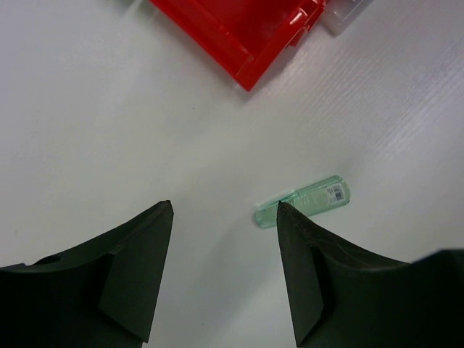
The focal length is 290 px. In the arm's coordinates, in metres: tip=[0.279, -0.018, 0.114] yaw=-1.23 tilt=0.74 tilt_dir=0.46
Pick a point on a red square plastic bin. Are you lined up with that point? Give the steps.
Red square plastic bin: pixel (243, 32)
Going straight down, the gripper lands at: (239, 178)
Gap right in the picture ≈ 0.005 m
Gap up in the picture ≈ 0.121 m
Picture right, in the arm's axes = (cos(yaw), sin(yaw)) = (cos(-1.23), sin(-1.23)) = (0.334, -0.942)
Picture up, in the arm's axes = (-sin(yaw), cos(yaw)) = (0.942, 0.334)
Move = gap right × picture right + gap up × picture up = 0.005 × (0.334, -0.942) + 0.121 × (0.942, 0.334) = (0.116, 0.036) m
Goal = tip + move = (0.279, -0.018) + (0.116, 0.036) = (0.395, 0.018) m
Length of the move = √(0.116² + 0.036²) = 0.121 m
Lined up (within 0.02 m)? 0.121 ≥ 0.02, so no
